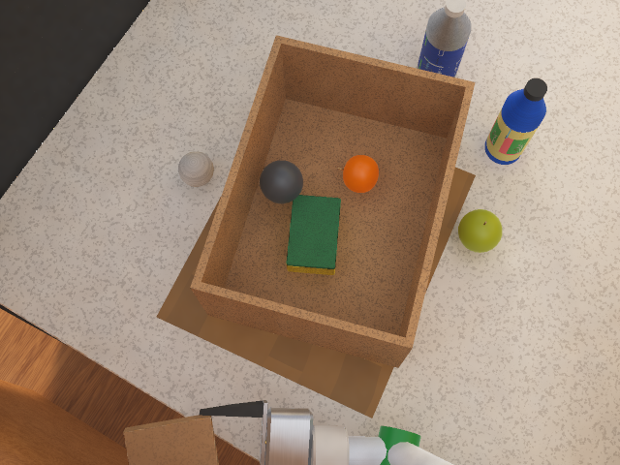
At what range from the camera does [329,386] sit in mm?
1108

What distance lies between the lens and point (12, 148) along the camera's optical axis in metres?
1.18

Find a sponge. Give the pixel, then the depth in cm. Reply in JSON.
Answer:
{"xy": [313, 234], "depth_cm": 113.8}

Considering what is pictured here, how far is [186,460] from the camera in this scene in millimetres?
963

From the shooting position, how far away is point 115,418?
171.4 centimetres

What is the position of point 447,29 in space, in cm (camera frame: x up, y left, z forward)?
(30.8, -20.8, 113.3)

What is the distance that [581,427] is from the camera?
1.09m

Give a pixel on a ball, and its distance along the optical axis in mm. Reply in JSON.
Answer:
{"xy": [196, 169], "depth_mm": 1166}

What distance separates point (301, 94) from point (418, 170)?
0.23 metres

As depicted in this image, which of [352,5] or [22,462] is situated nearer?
[22,462]

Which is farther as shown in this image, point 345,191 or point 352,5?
point 352,5

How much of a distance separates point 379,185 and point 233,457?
0.81 m

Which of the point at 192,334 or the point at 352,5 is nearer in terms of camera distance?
the point at 192,334

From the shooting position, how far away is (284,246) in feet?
3.85

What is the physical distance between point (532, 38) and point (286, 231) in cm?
55.3

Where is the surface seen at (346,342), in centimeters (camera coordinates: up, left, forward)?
(-15.3, -5.1, 103.9)

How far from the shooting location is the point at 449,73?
1231 millimetres

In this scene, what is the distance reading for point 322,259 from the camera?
1.13 metres

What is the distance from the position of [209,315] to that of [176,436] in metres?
0.23
